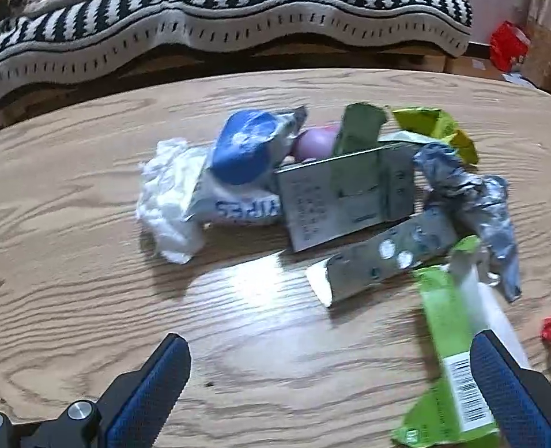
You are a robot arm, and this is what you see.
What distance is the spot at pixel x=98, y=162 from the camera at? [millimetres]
Maybe 312 millimetres.

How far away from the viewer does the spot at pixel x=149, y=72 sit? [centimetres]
87.5 centimetres or so.

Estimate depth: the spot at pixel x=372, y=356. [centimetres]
18.6 centimetres.

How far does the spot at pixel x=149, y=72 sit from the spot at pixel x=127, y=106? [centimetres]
My estimate is 58.8 centimetres.

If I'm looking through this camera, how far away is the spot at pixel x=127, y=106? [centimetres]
Looks like 38.6 centimetres.

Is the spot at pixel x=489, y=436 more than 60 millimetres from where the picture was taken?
Yes

